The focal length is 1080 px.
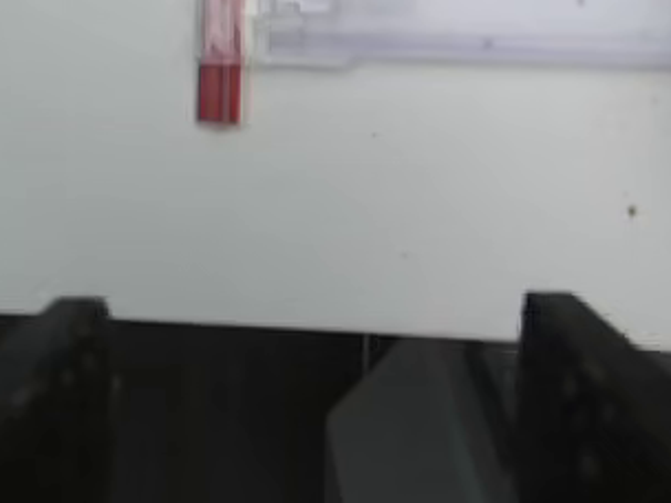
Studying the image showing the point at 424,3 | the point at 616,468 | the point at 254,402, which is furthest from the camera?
the point at 254,402

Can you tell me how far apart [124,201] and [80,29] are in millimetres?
42

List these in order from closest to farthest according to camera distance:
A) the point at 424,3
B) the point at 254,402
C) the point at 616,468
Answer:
the point at 616,468, the point at 424,3, the point at 254,402

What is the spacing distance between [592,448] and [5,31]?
0.19 metres

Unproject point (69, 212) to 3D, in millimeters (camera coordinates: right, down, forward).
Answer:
(-63, -9, 257)

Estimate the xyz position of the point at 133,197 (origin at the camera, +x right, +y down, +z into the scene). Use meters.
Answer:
(-0.048, -0.013, 0.256)

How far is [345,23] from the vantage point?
0.808 ft

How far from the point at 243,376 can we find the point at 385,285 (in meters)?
0.52

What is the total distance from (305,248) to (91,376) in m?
0.15

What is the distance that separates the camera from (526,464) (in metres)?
0.12

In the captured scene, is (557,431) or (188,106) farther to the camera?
(188,106)

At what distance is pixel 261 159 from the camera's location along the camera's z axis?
0.25 meters

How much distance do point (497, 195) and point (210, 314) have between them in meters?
0.07

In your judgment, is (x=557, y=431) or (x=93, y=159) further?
(x=93, y=159)

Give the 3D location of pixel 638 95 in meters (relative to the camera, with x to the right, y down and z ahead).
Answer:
(0.071, -0.036, 0.251)

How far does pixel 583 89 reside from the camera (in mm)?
251

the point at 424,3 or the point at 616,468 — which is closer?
the point at 616,468

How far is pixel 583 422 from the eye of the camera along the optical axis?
0.325ft

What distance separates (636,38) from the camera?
0.25 metres

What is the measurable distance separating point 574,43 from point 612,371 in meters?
0.16

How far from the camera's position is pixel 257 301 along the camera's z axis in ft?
0.86

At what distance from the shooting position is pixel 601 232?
25.8cm

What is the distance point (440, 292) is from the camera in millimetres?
261
